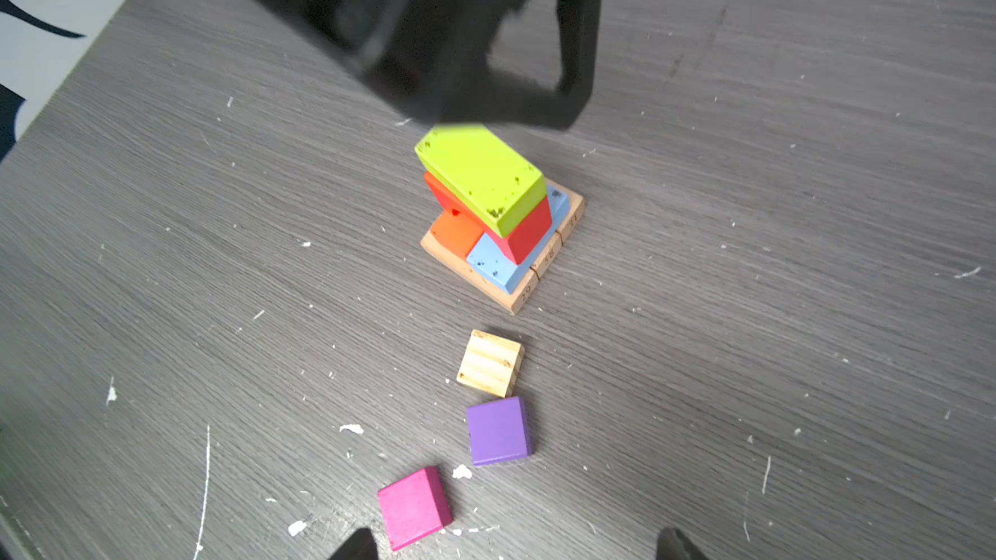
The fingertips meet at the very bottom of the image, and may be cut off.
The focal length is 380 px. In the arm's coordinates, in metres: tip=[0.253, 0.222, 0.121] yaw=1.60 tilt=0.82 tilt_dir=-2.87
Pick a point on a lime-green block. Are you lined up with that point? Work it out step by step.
Lime-green block: at (479, 178)
Where the gripper would land if lowered vertically: (568, 501)
Error right in the picture ≈ -0.024 m
Error up in the picture ≈ 0.131 m
Picture right, in the arm's axes = (cos(yaw), sin(yaw)) = (cos(1.60), sin(1.60)) = (-0.029, 1.000)
Picture up, in the arm's axes = (-sin(yaw), cos(yaw)) = (-1.000, -0.029)
Move = error right * picture right + error up * picture up = -0.024 * (-0.029, 1.000) + 0.131 * (-1.000, -0.029) = (-0.130, -0.028) m
Goal = tip + move = (0.253, 0.222) + (-0.130, -0.028) = (0.123, 0.194) m
Distance to move = sqrt((-0.130)^2 + (-0.028)^2) = 0.133 m
Lined up (within 0.02 m)? 0.133 >= 0.02, so no
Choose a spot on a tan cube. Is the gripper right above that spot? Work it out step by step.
Tan cube: at (490, 363)
Where the gripper would land if lowered vertically: (568, 501)
Error right in the picture ≈ -0.038 m
Error up in the picture ≈ 0.067 m
Picture right, in the arm's axes = (cos(yaw), sin(yaw)) = (cos(1.60), sin(1.60)) = (-0.029, 1.000)
Picture up, in the arm's axes = (-sin(yaw), cos(yaw)) = (-1.000, -0.029)
Move = error right * picture right + error up * picture up = -0.038 * (-0.029, 1.000) + 0.067 * (-1.000, -0.029) = (-0.066, -0.040) m
Goal = tip + move = (0.253, 0.222) + (-0.066, -0.040) = (0.187, 0.182) m
Distance to move = sqrt((-0.066)^2 + (-0.040)^2) = 0.077 m
Lined up (within 0.02 m)? 0.077 >= 0.02, so no
